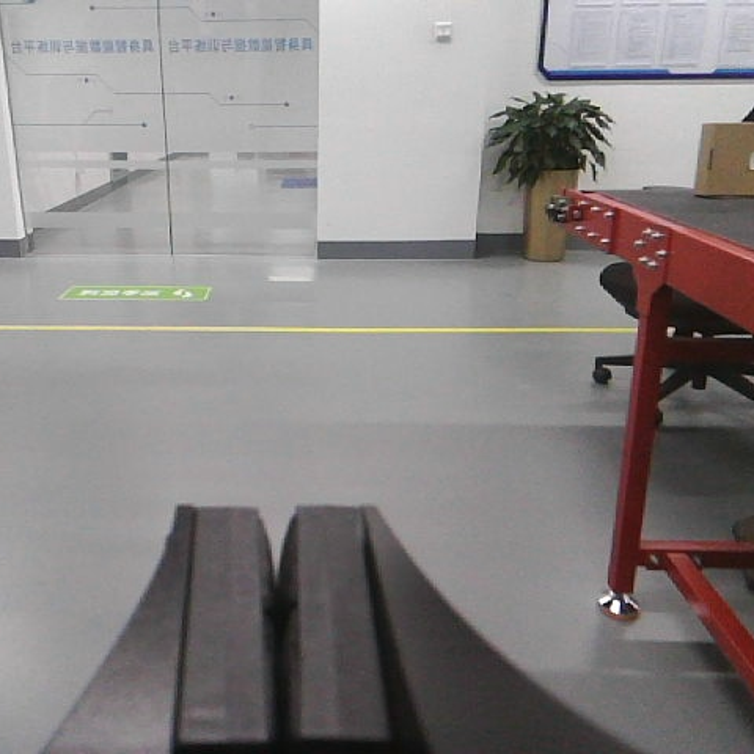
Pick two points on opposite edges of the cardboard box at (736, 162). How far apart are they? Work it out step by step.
Physical size ≈ 15.2 cm
Edges: (736, 123), (736, 195)
Size in pixels = 195 − 123 = 72 px
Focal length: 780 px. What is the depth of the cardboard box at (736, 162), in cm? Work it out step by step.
Distance from the camera = focal length × physical size / size in pixels = 780 × 15.2 / 72 = 164.7 cm
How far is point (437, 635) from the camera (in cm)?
8.5
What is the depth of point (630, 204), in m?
1.66
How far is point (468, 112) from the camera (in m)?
4.53
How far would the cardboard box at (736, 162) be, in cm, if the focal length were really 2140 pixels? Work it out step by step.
Distance from the camera = focal length × physical size / size in pixels = 2140 × 15.2 / 72 = 451.8 cm
